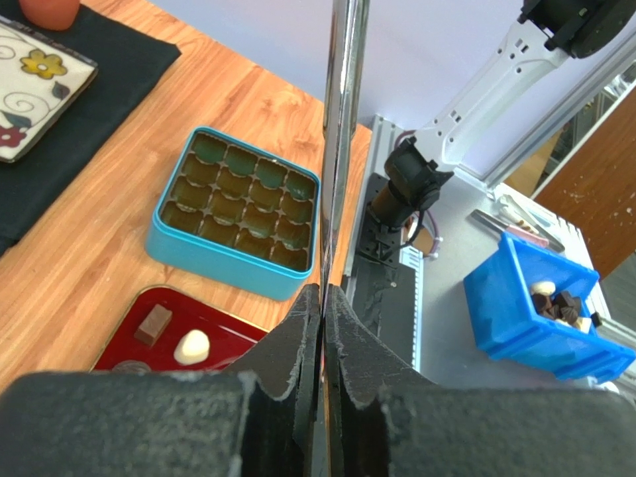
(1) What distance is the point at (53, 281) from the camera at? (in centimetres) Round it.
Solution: roughly 41 centimetres
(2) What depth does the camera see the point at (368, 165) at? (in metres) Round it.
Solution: roughly 0.79 metres
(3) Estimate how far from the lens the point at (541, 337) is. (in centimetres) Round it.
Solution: roughly 56 centimetres
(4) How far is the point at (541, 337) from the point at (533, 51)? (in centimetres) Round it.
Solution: roughly 36 centimetres
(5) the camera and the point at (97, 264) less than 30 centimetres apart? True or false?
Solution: false
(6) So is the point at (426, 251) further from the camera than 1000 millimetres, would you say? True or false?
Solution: false
